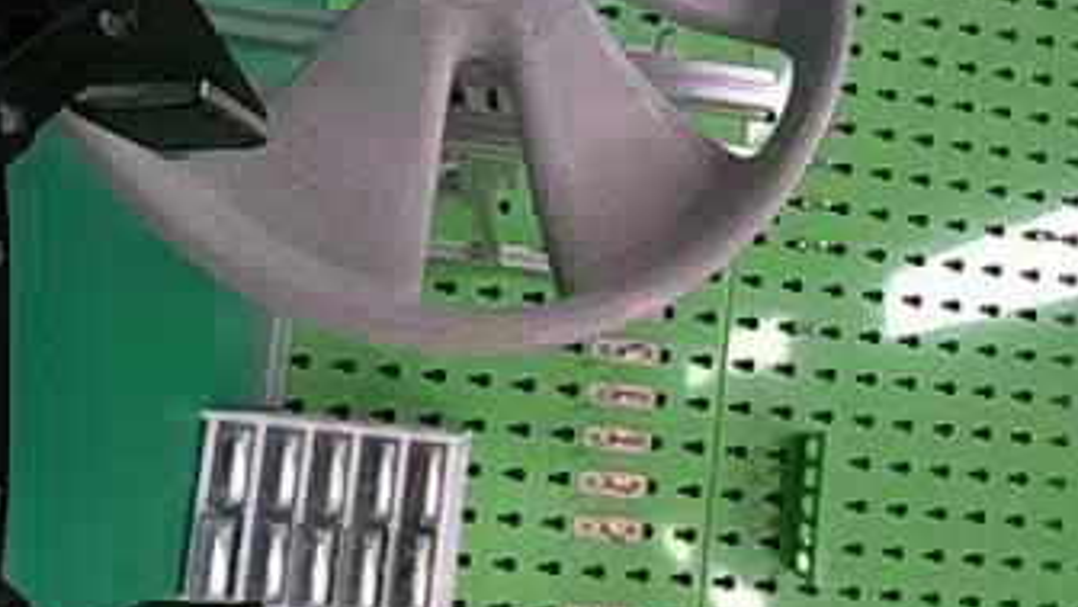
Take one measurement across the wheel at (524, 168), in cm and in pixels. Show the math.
True size ≈ 22.6 cm
Opposite edges: (110, 168), (803, 168)
Apparent size = 803 − 110 = 693 px
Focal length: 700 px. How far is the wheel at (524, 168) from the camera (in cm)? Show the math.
Distance = focal length × true size / apparent size = 700 × 22.6 / 693 = 22.8 cm
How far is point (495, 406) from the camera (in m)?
0.783
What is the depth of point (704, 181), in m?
0.272
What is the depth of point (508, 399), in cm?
78.4
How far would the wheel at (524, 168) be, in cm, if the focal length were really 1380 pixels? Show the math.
Distance = focal length × true size / apparent size = 1380 × 22.6 / 693 = 45.0 cm
